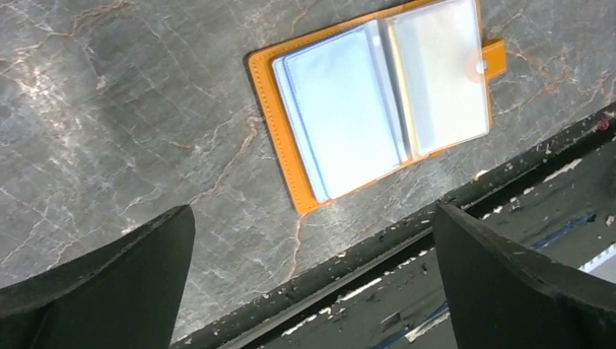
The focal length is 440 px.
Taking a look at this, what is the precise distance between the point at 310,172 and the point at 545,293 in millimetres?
197

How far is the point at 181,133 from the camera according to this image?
0.789 feet

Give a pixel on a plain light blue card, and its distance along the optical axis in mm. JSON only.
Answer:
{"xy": [342, 114], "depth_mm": 262}

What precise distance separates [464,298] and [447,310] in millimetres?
260

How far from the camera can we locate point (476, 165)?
0.329 metres

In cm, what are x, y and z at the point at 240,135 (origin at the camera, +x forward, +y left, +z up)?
(25.3, 3.9, 2.3)

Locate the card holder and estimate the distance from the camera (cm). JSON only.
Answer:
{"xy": [281, 123], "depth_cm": 25.7}

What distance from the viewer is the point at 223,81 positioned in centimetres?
24.0

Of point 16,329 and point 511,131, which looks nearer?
point 16,329

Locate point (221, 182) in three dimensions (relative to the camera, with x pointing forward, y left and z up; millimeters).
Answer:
(258, 50, -4)

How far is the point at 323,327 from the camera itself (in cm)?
31.8

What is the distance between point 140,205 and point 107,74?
7.2 cm

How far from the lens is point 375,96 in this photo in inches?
10.46

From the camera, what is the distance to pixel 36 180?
0.726 feet

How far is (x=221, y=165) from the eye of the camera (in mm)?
255

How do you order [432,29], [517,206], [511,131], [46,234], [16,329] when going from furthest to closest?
[517,206] > [511,131] > [432,29] > [46,234] > [16,329]

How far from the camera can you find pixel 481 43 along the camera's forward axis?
29.1cm

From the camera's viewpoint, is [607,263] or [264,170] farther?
[607,263]

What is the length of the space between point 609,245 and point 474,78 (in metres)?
0.269
